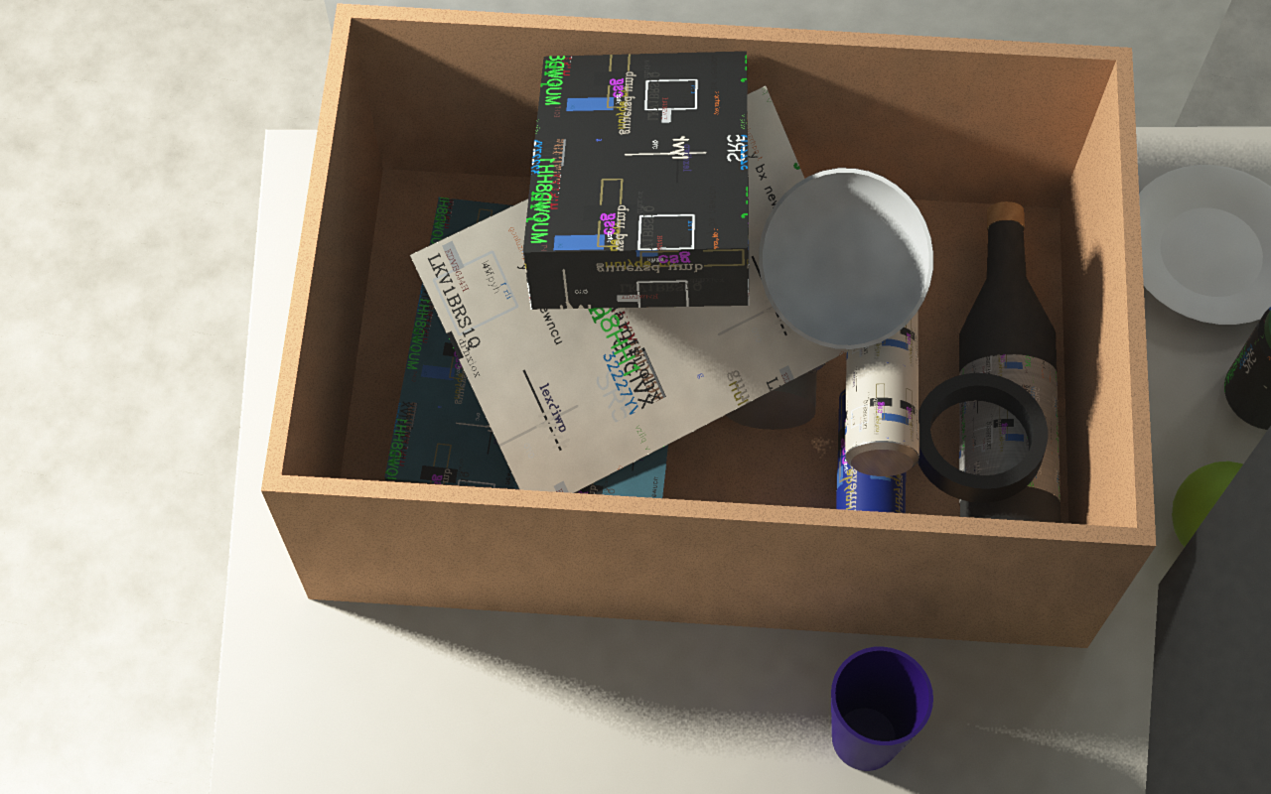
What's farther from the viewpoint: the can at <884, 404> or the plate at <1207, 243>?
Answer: The plate.
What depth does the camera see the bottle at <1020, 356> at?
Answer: 1.55 meters.
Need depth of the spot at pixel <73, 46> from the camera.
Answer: 2.81 meters.
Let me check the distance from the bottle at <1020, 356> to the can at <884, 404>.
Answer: 0.16 meters.
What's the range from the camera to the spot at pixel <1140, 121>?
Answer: 2.35 meters.
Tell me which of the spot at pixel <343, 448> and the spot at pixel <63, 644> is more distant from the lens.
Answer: The spot at pixel <63, 644>.
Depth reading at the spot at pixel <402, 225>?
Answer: 1.68 meters.
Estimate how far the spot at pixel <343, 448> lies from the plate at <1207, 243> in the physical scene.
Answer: 0.74 meters.
